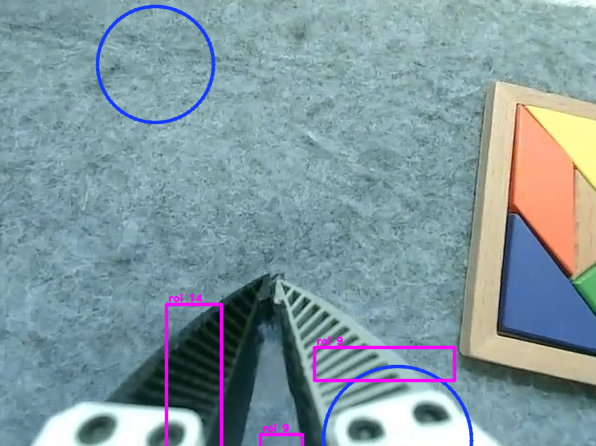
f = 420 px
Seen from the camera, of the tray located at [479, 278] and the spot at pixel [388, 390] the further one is the tray located at [479, 278].
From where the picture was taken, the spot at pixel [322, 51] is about 7.7 in away.
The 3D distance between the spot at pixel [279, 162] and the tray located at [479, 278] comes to 3.6 in.
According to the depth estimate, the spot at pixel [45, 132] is 6.9 in from the camera.
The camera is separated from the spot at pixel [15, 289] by 6.1 in.
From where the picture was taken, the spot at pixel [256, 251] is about 6.5 in away.
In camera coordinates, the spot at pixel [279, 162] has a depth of 7.0 in.
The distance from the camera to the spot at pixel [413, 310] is 6.4 in.
